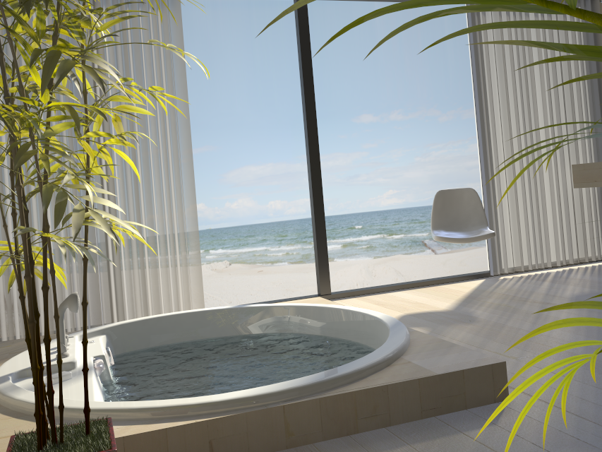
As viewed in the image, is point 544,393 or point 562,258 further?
point 562,258

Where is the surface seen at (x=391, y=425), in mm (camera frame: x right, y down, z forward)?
(271, 597, 1925)

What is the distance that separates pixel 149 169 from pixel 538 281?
8.77ft

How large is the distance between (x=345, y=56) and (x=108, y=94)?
1177cm

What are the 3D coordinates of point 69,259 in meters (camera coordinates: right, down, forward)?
(-1.31, 0.19, 3.53)

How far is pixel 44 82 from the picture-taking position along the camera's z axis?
1.00 m

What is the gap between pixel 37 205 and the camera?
11.5ft

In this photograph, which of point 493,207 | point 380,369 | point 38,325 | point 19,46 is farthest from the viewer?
point 493,207

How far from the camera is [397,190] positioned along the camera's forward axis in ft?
48.9

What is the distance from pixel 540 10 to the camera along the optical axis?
40 cm

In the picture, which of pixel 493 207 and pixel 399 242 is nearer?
pixel 493 207

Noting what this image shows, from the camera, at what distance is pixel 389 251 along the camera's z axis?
1496 centimetres

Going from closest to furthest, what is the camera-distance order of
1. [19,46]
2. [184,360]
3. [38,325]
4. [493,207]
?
1. [19,46]
2. [38,325]
3. [184,360]
4. [493,207]

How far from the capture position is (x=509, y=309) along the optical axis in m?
3.46

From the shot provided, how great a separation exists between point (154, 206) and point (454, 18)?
42.2 ft

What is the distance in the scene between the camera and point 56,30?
125 cm

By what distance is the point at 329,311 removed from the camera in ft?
10.1

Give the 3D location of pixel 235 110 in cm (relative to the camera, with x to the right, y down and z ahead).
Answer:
(-153, -268, 1435)

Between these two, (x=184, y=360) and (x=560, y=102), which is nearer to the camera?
(x=184, y=360)

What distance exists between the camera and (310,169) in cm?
416

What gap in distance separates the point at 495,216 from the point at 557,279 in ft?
1.95

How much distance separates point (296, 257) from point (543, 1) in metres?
14.4

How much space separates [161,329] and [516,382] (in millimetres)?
1751
